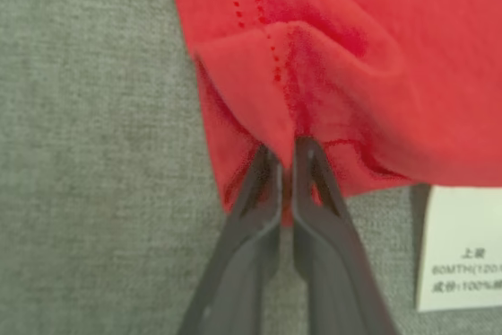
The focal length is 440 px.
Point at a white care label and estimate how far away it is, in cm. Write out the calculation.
Pixel: (476, 247)
Endpoints: (475, 308), (479, 188)
Apparent span = √((479 - 475)² + (308 - 188)²) = 120 px
Actual span ≈ 2.7 cm
Depth = focal length · actual span / apparent span = 440 · 2.7 / 120 = 9.9 cm
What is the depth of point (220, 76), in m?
0.091
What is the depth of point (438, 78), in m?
0.104
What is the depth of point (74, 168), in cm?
8.4
